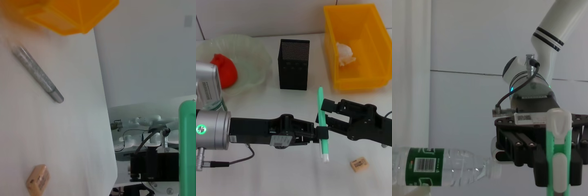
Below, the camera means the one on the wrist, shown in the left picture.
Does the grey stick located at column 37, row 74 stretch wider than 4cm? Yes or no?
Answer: no
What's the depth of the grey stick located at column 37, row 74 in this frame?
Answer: Estimated at 12.8in.
